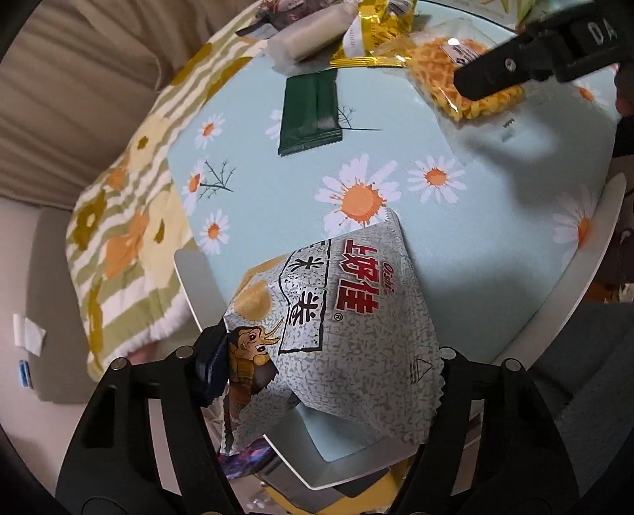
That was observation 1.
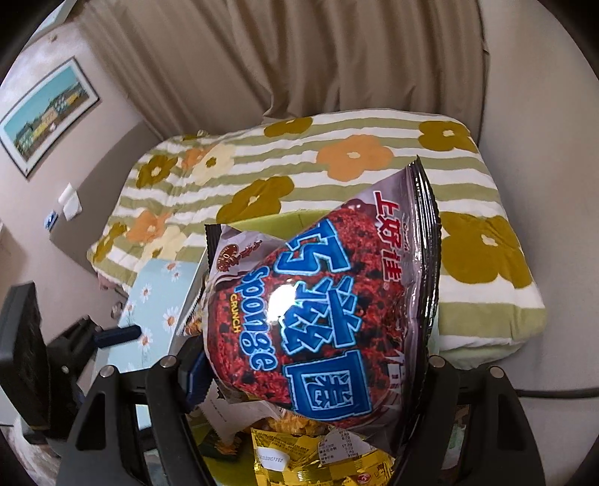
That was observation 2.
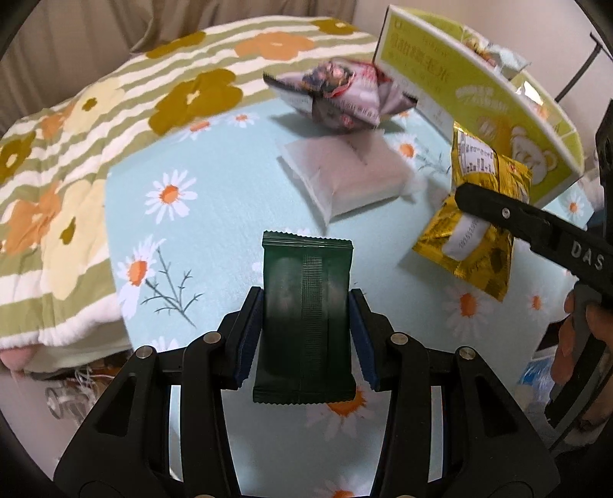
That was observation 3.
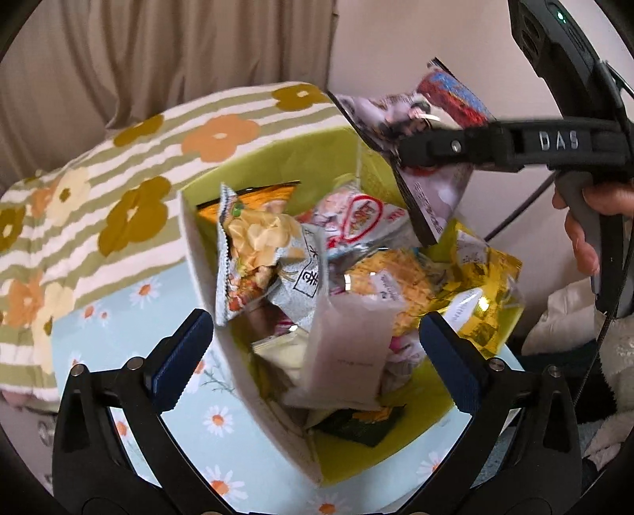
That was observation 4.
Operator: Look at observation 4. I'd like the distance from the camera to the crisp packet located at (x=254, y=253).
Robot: 0.180 m
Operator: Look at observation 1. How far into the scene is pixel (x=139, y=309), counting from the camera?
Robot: 0.488 m
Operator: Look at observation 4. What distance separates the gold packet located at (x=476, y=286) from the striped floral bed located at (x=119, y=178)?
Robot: 1.005 m
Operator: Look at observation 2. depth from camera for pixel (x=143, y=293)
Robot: 0.475 m
